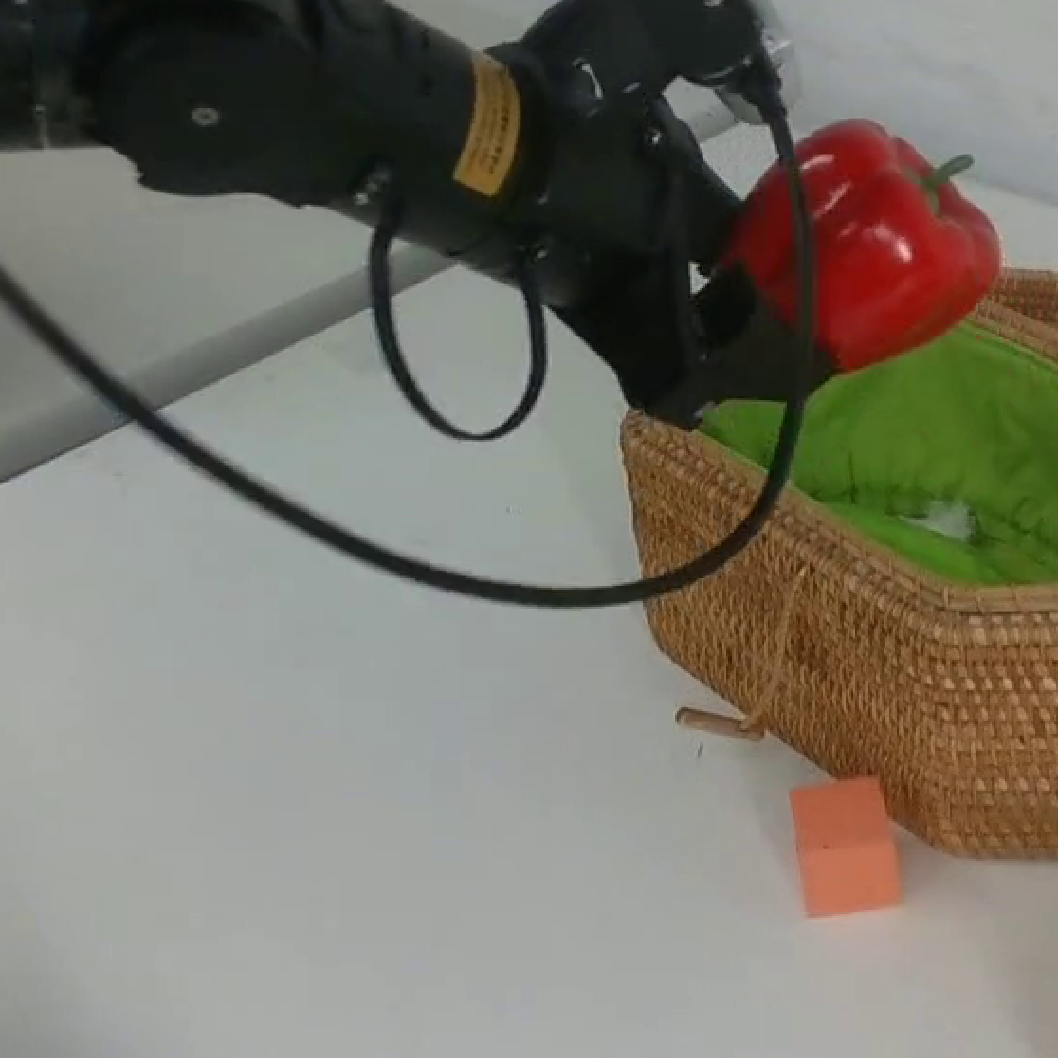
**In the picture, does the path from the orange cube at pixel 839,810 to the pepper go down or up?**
up

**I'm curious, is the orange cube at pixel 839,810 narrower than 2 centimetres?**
no

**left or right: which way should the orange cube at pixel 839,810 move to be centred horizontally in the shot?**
left

